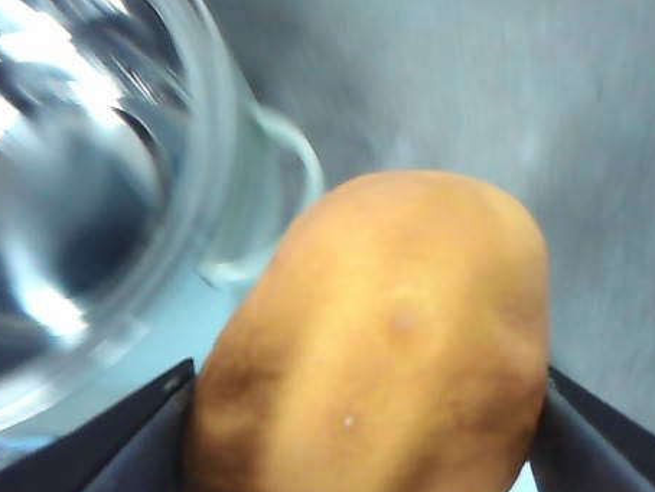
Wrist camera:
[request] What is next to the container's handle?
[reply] The orange-brown, potato-like object.
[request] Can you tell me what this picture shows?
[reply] A close-up of a rounded, orange-brown object that looks like a potato, held between dark gripper fingers near a shiny pot-like container with a handle.
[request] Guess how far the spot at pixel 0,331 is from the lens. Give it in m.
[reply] 0.300 m.
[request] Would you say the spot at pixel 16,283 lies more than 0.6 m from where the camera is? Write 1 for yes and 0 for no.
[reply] 0
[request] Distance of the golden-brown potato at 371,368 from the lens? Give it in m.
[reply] 0.092 m.
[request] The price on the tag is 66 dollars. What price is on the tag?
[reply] The price on the tag is 66 dollars.
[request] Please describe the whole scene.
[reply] A smooth, golden-orange object resembling a potato fills the lower middle of the view, with dark gripper fingers on either side. To the left is a blurry, pale container with a shiny metallic inside or top and a looped handle. The background is a plain, blurry grey surface.
